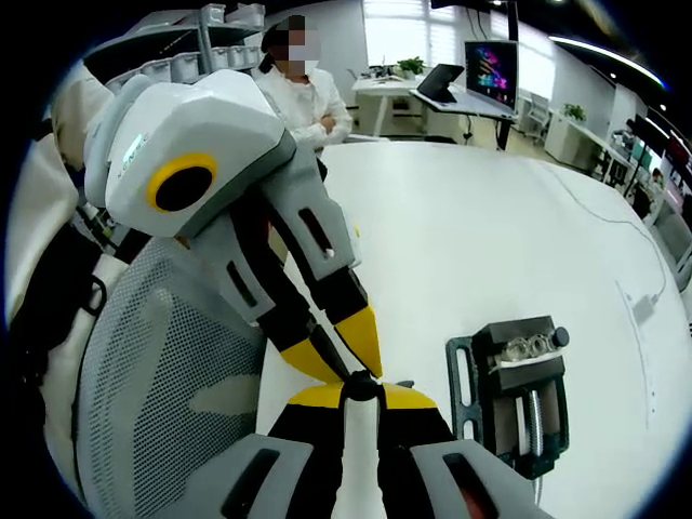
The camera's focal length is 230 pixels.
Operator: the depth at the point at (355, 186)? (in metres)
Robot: The point at (355, 186) lies at roughly 0.384 m from the camera.
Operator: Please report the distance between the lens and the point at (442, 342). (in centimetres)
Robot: The estimated depth of the point at (442, 342) from the camera is 20.9 cm.
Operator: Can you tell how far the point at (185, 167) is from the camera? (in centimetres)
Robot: The range from the camera to the point at (185, 167) is 5.0 cm.
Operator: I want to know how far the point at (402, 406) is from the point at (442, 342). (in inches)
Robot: The segment joining the point at (402, 406) and the point at (442, 342) has a length of 5.7 in.
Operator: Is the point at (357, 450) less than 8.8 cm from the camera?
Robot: no
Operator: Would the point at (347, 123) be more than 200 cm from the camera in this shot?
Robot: no
